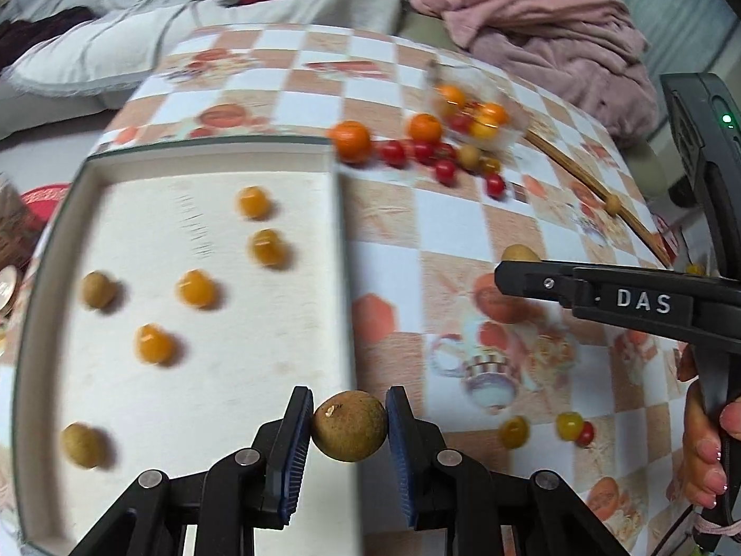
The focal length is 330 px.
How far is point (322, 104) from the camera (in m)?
0.283
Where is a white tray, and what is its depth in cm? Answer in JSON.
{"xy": [142, 215], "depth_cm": 20.2}
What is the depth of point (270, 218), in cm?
21.8
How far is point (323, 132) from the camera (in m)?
0.266
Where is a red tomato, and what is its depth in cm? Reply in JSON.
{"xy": [391, 150], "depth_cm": 24.8}
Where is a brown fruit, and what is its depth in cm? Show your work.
Location: (350, 424)
Edge pixels: (320, 449), (381, 403)
Size in pixels = sqrt((381 - 320)**2 + (449 - 403)**2) = 76 px
Physical size ~ 2.6 cm
Depth = focal length * physical size / size in pixels = 330 * 2.6 / 76 = 11.3 cm
